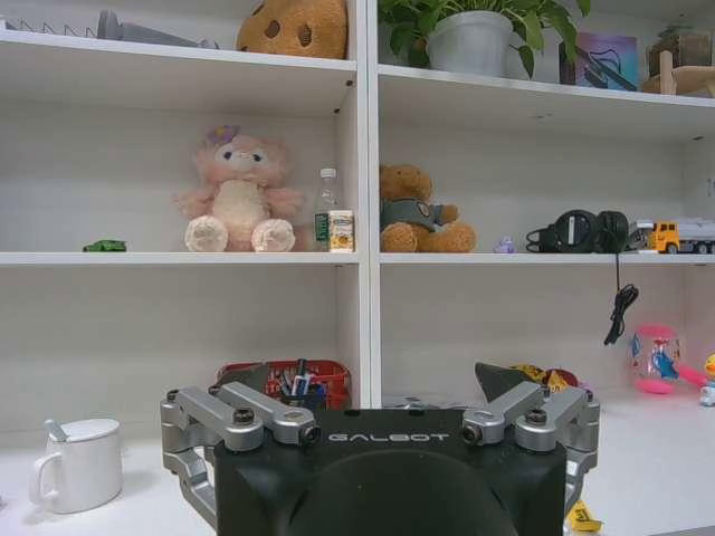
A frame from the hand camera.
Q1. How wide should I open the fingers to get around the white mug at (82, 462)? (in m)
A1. 0.106 m.

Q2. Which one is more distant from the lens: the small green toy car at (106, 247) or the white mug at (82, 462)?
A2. The small green toy car.

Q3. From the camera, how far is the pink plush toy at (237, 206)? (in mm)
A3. 826 mm.

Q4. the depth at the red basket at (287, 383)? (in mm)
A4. 766 mm.

